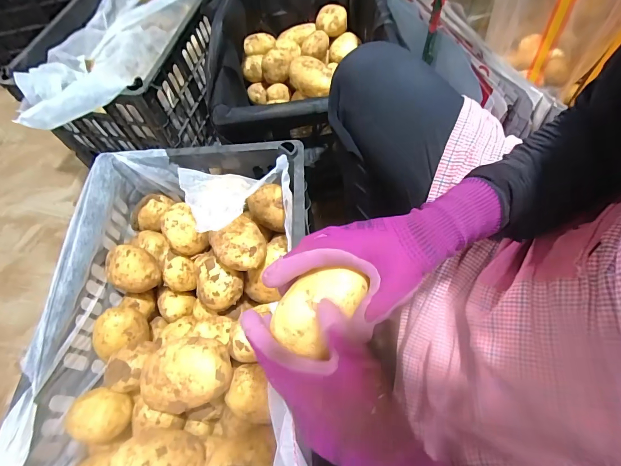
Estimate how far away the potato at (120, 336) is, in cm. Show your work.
Edge pixels: (92, 345), (145, 317)
Real size ≈ 8.7 cm
Size in pixels = √((145 - 92)² + (345 - 317)²) = 60 px
Focal length ≈ 340 px
Depth = focal length × real size / size in pixels = 340 × 8.7 / 60 = 49.3 cm
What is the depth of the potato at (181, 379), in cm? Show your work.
Edge pixels: (140, 375), (232, 375)
Real size ≈ 11.3 cm
Size in pixels = 232 - 140 = 92 px
Depth = focal length × real size / size in pixels = 340 × 11.3 / 92 = 41.8 cm
